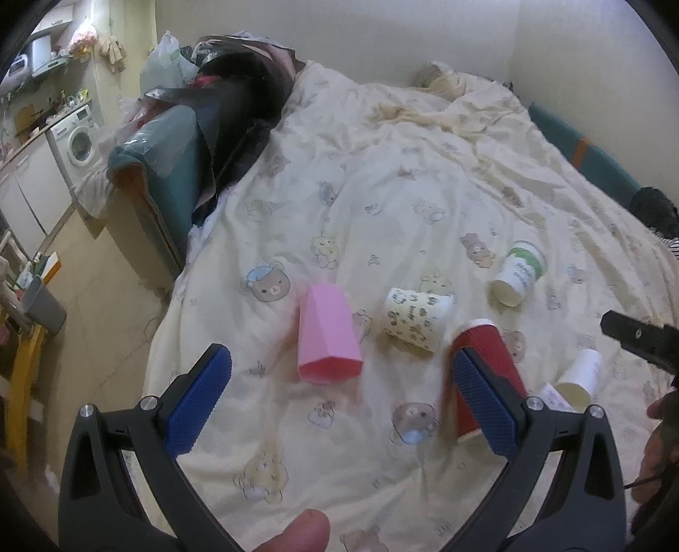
Operator: Who's farther from the camera here, the bear-print bedsheet at pixel (382,203) or the teal chair at pixel (163,169)?
Robot: Probably the bear-print bedsheet.
Operator: At what distance from the camera does the pink cup at pixel (327,342) appear?
Robot: Roughly 22.8 centimetres.
Operator: Nearer to camera: the green-banded white cup at pixel (518,272), or the patterned cup at pixel (413,319)?
Robot: That's the patterned cup.
Operator: Calculate the distance from the spot at (417,295) to the patterned cup at pixel (413,319).
Robot: Around 2.8 centimetres.
Operator: How far is the spot at (162,306) from where the picture was taken?
Robot: Close to 83.3 centimetres.
Operator: Which lies at a shorter distance from the camera: the spot at (417,295) or the spot at (540,218)?
Robot: the spot at (417,295)
